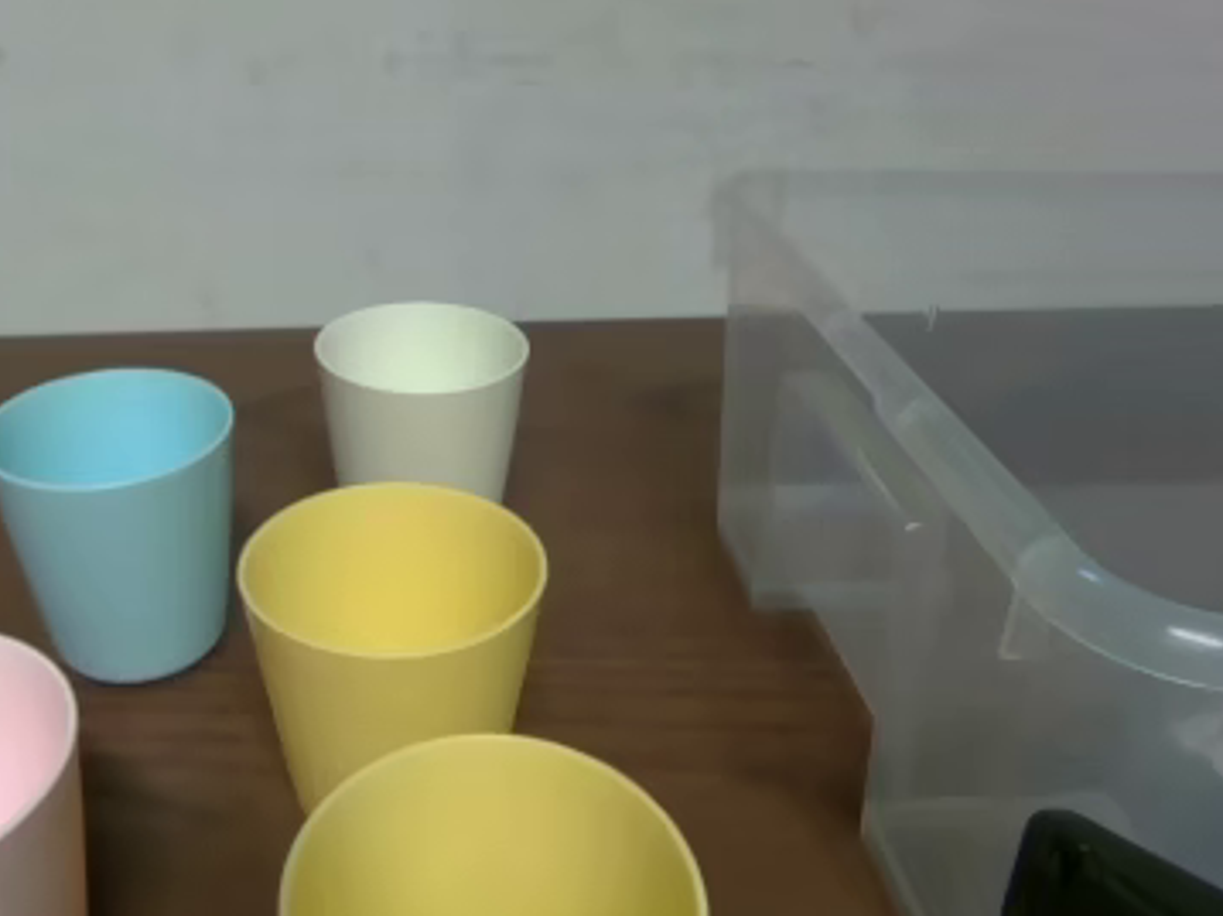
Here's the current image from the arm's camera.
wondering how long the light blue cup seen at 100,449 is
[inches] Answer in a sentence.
The length of the light blue cup seen at 100,449 is about 3.9 inches.
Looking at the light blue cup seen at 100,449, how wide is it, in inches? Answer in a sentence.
The true width of the light blue cup seen at 100,449 is 2.6 inches.
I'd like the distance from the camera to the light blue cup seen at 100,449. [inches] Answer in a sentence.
The light blue cup seen at 100,449 has a depth from the camera of 14.3 inches.
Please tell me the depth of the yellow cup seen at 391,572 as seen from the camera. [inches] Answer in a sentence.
The yellow cup seen at 391,572 is at a depth of 12.5 inches.
